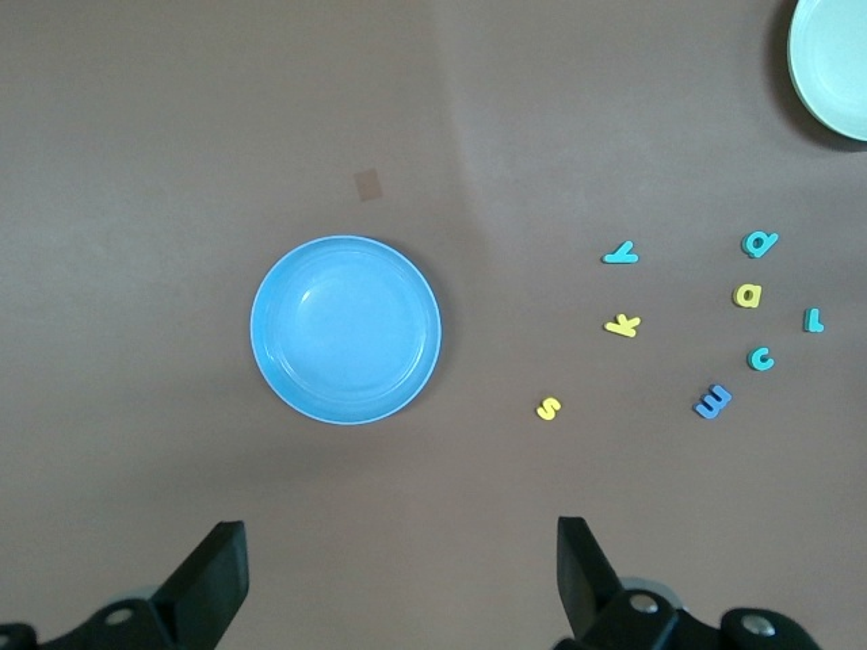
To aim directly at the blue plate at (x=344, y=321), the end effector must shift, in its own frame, up.
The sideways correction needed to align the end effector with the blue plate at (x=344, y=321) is 89 millimetres left.
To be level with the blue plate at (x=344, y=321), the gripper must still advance 400 millimetres.
